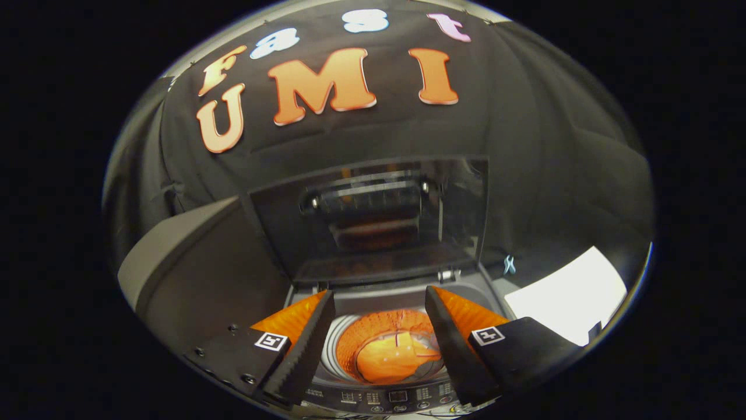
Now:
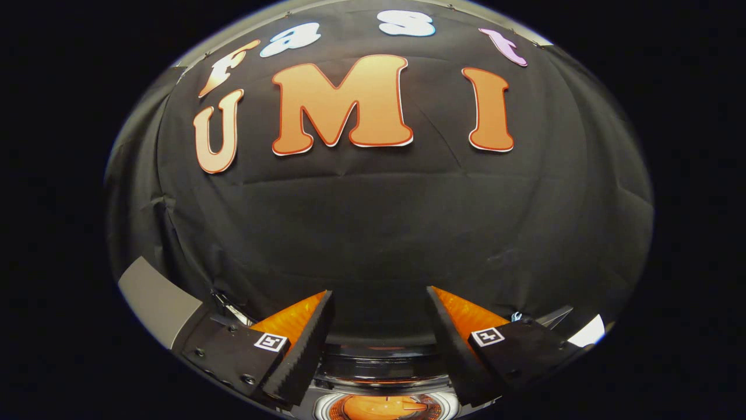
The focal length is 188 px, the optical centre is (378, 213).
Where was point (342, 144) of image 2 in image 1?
[326, 111]
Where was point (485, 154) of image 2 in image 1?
[434, 106]
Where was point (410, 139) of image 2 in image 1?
[374, 101]
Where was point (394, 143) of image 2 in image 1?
[363, 104]
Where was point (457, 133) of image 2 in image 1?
[409, 94]
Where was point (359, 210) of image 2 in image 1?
[345, 156]
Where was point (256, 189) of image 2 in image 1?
[262, 154]
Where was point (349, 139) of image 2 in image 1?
[331, 106]
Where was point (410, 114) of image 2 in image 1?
[372, 85]
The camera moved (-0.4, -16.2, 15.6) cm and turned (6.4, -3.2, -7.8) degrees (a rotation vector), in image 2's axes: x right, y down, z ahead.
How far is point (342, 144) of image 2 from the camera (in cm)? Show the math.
In image 1: (326, 111)
Lens distortion: too large to triangulate
Depth ≈ 42.7 cm
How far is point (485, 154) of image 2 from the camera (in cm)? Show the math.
In image 1: (434, 106)
Lens distortion: too large to triangulate
Depth ≈ 43.1 cm
